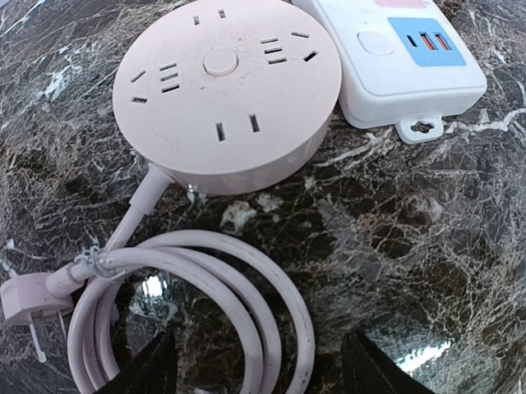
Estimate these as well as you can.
From the camera's view, is the claim 'the plug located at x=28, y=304 is not right of the power strip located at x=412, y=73' mistaken?
No
Which way does the power strip slide in the picture if it's pulled away from the plug, right or left?
Right
Which of the power strip or the plug sits with a smaller gap to the image's upper border?
The power strip
